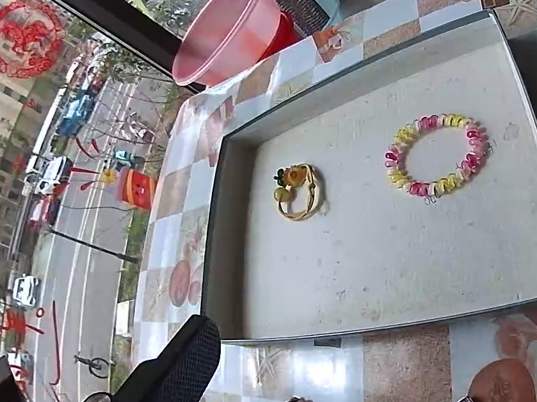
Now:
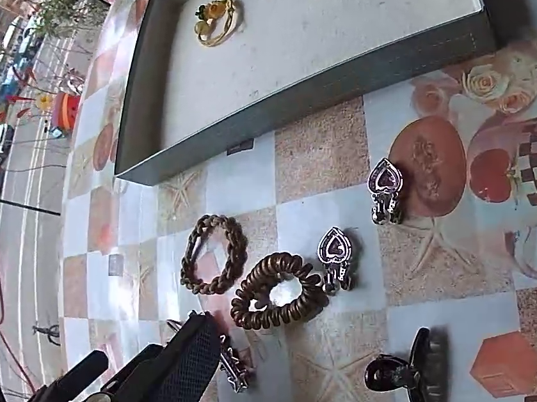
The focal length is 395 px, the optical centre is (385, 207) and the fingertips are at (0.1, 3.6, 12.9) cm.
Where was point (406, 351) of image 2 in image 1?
out of view
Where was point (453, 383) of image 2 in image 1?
out of view
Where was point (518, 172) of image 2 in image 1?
out of view
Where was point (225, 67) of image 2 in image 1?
[309, 250]
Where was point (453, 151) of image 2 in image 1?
[526, 395]
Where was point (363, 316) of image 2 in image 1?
out of view
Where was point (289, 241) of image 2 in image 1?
out of view
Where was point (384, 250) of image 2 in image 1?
out of view
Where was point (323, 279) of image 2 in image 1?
out of view
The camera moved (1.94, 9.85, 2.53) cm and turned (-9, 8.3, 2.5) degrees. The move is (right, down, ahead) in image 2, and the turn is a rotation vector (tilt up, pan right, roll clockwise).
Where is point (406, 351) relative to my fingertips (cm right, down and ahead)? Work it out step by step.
In image 1: out of view, so can't triangulate
Estimated depth ≈ 18.4 cm
Right of the camera ≈ 1.0 cm
Down from the camera ≈ 7.1 cm
Offset = (right, down, depth) − fingertips = (1.0, 7.1, 18.4) − (0.1, 3.6, 12.9) = (0.9, 3.5, 5.5) cm
Between the fingers? no
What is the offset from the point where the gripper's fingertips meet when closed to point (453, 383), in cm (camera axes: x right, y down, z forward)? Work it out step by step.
In image 1: out of view, so can't triangulate
Estimated depth ≈ 17.1 cm
Right of the camera ≈ 3.2 cm
Down from the camera ≈ 8.3 cm
Offset = (right, down, depth) − fingertips = (3.2, 8.3, 17.1) − (0.1, 3.6, 12.9) = (3.1, 4.7, 4.2) cm
Between the fingers? no
